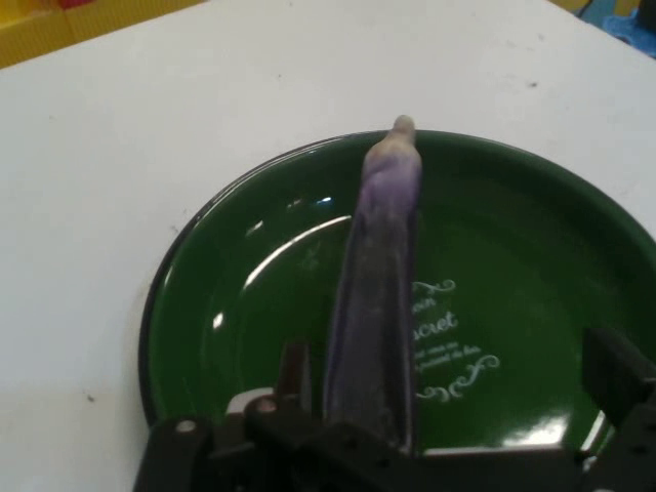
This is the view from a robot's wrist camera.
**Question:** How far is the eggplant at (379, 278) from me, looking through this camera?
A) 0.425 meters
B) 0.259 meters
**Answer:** B) 0.259 meters

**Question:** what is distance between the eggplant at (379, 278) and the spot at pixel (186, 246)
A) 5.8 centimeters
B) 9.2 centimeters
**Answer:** B) 9.2 centimeters

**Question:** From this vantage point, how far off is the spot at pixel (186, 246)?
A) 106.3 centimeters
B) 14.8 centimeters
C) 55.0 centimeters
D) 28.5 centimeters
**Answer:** D) 28.5 centimeters

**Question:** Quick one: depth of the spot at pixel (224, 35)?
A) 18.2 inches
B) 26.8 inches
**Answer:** A) 18.2 inches

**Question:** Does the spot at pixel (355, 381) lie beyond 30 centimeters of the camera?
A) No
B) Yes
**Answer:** A) No

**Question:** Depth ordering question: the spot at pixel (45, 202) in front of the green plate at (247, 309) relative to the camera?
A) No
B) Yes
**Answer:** A) No

